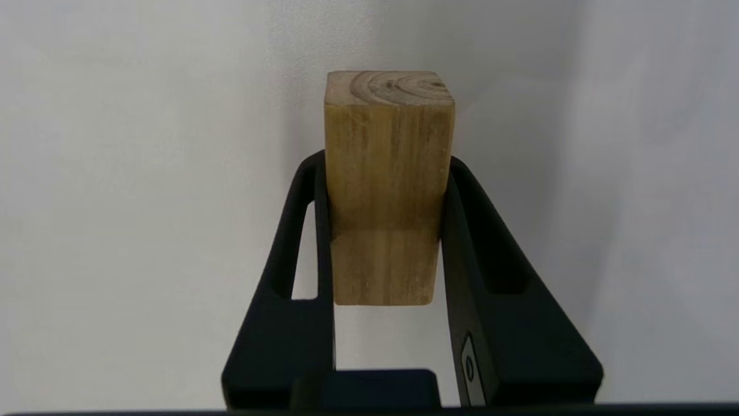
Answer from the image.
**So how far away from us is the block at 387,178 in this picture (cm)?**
Roughly 10.5 centimeters.

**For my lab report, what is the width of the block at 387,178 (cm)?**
I'd put it at 3.0 centimeters.

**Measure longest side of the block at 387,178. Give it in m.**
Approximately 0.066 meters.

